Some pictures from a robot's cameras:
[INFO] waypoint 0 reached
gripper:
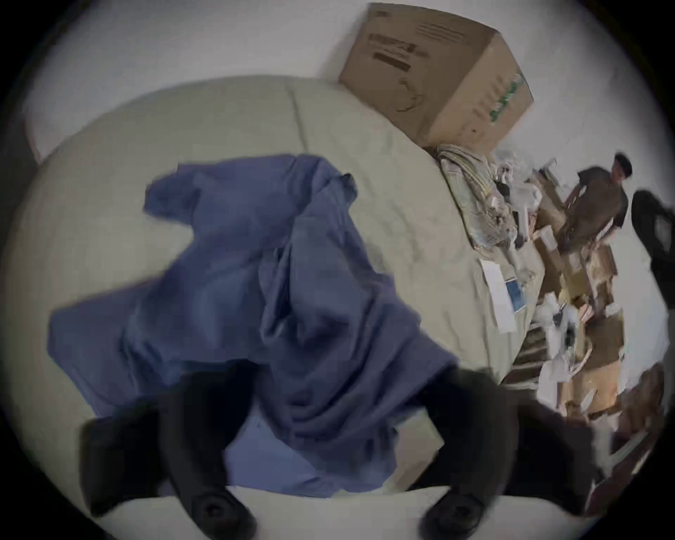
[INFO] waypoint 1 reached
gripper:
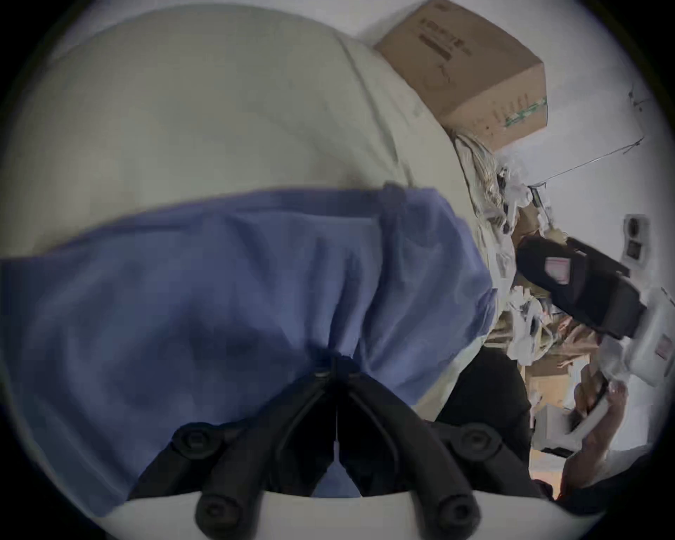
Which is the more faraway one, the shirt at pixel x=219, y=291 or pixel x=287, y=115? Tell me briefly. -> Farther: pixel x=287, y=115
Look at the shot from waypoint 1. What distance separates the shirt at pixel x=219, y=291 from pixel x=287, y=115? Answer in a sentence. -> I get 15.5 cm.
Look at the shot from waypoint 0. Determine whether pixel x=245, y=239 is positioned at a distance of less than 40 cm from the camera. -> yes
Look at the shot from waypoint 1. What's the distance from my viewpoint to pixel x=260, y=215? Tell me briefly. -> Looks like 10.8 cm.
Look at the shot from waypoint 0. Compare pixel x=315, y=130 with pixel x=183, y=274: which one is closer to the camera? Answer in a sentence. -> That's pixel x=183, y=274.
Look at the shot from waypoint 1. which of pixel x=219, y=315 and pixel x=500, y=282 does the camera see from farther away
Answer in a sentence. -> Pixel x=500, y=282 is further.
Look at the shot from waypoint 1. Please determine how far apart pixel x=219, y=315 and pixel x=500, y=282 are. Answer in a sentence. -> My estimate is 53.4 cm.
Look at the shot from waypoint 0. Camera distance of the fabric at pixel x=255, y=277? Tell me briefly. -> Approximately 15.3 cm.
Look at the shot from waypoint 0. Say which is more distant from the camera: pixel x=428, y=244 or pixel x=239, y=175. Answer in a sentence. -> Pixel x=428, y=244 sits farther back.
